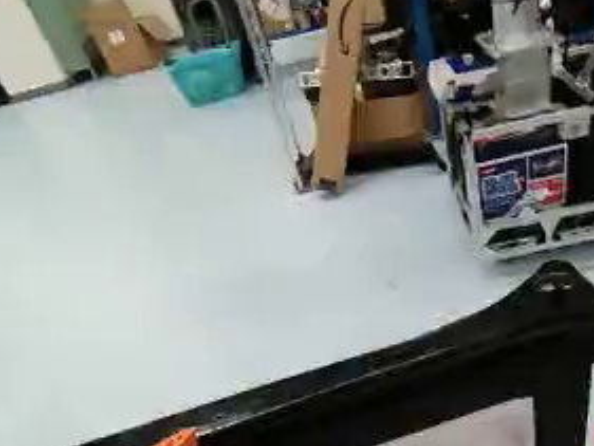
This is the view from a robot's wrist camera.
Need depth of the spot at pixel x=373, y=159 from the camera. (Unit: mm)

approx. 2394 mm

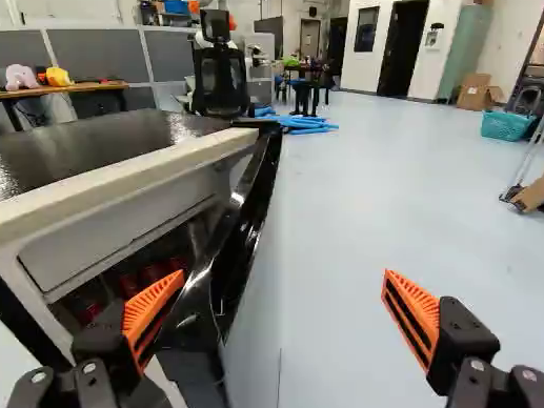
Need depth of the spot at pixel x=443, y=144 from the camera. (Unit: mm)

approx. 3129 mm

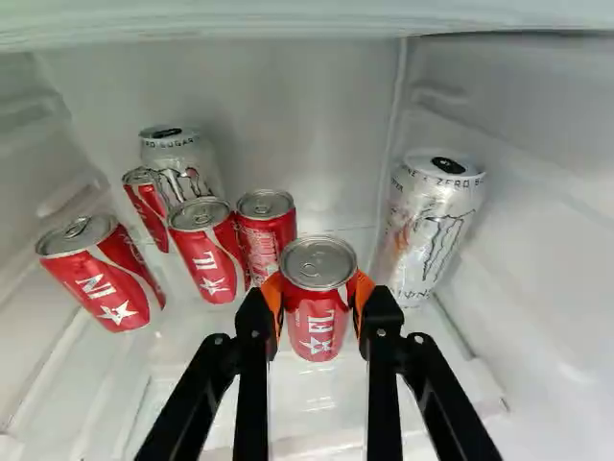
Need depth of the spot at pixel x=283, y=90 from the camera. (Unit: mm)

approx. 264 mm

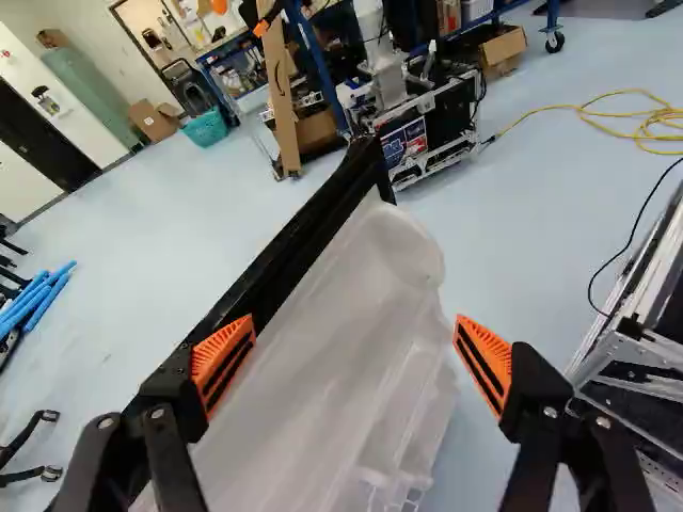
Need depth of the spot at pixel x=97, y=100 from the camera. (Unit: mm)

approx. 4231 mm

